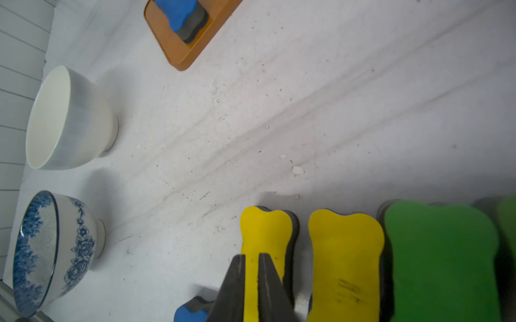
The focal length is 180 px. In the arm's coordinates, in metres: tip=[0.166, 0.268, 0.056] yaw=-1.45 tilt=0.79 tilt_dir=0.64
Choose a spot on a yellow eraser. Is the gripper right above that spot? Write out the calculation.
Yellow eraser: at (264, 231)
Spot straight below the gripper: (268, 253)
Error right in the image ≈ -0.004 m
Error up in the image ≈ 0.013 m
Image right, in the arm's axes = (cos(yaw), sin(yaw)) = (cos(-1.45), sin(-1.45)) = (0.121, -0.993)
Image up, in the arm's axes = (-sin(yaw), cos(yaw)) = (0.993, 0.121)
Move = error right · image right + error up · image up = -0.004 · (0.121, -0.993) + 0.013 · (0.993, 0.121) = (0.012, 0.006) m
Goal = tip + move = (0.166, 0.268) + (0.012, 0.006) = (0.178, 0.274) m
Length of the move = √(0.012² + 0.006²) = 0.013 m
Lined up (within 0.02 m)? 0.013 < 0.02, so yes
